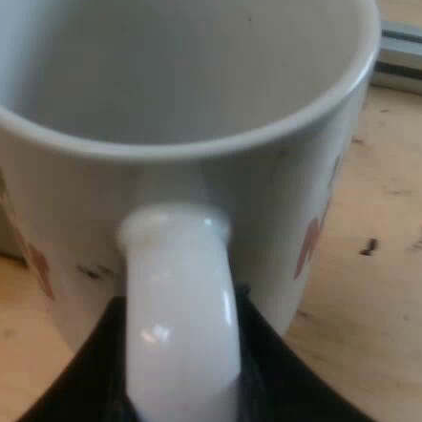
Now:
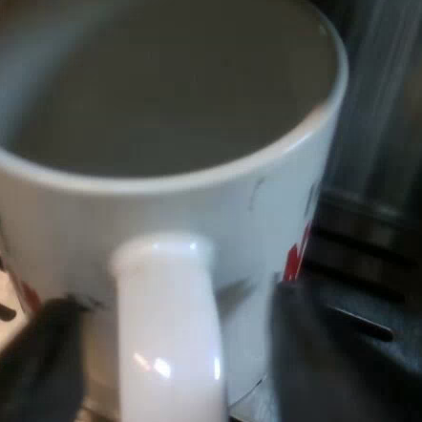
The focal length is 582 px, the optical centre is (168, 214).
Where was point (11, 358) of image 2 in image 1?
on the gripper
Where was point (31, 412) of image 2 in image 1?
on the gripper
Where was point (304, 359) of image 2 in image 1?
on the gripper
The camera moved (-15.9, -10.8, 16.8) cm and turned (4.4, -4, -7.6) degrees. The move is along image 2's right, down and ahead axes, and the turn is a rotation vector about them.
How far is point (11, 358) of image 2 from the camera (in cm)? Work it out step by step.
In image 1: it moves with the camera, so can't triangulate
Depth by eye ≈ 10.1 cm
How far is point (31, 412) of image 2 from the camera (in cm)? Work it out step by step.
In image 1: it moves with the camera, so can't triangulate
Depth by eye ≈ 9.8 cm
